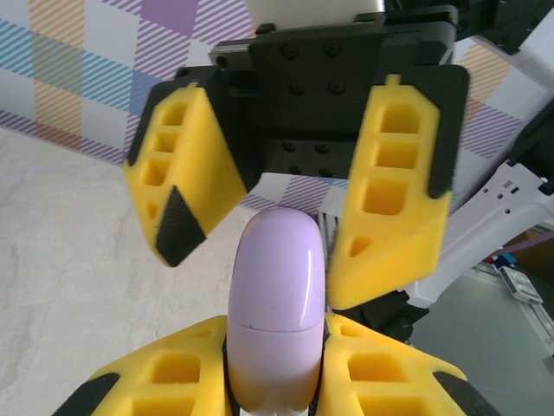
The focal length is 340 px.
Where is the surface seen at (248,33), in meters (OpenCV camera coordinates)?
(-0.040, -0.294, 0.567)

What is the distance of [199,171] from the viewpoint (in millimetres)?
126

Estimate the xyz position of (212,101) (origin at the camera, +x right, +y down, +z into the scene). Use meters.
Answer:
(-0.023, -0.041, 0.131)

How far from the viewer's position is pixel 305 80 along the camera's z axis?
5.30 inches

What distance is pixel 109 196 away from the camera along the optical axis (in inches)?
22.75

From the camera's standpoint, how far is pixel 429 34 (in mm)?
101

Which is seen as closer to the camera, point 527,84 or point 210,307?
point 210,307

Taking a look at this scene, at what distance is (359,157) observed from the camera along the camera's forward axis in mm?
94

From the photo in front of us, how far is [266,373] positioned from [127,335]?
413 mm

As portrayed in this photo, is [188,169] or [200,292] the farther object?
[200,292]

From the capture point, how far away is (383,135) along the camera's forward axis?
0.094 m

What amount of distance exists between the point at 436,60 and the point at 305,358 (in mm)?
88

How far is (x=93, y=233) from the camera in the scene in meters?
0.508

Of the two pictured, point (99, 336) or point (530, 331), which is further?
point (530, 331)

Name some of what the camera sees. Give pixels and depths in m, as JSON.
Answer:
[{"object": "lifted charging case", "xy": [277, 295], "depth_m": 0.063}]

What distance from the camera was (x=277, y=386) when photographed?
63 millimetres

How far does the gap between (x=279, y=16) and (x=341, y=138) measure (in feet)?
0.182

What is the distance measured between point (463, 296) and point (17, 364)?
0.780m
